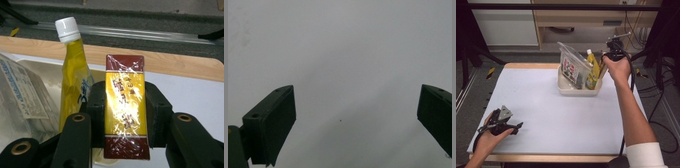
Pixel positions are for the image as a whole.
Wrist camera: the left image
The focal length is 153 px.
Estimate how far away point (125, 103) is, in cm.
9.1
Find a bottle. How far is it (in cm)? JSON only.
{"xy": [74, 80], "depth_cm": 13.3}
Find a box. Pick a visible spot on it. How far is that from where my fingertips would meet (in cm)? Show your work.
Where the fingertips would meet: at (120, 92), depth: about 11.2 cm
Box: at (125, 115), depth: about 8.9 cm
Ahead = object depth - fingertip depth = 8.9 - 11.2 = -2.3 cm
Right of the fingertips: about 0.1 cm
Down from the fingertips: about 1.2 cm
Distance = sqrt(ahead^2 + right^2 + down^2) = sqrt((-2.3)^2 + 0.1^2 + 1.2^2) = 2.6 cm
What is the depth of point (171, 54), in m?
0.39
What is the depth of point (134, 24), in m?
1.22
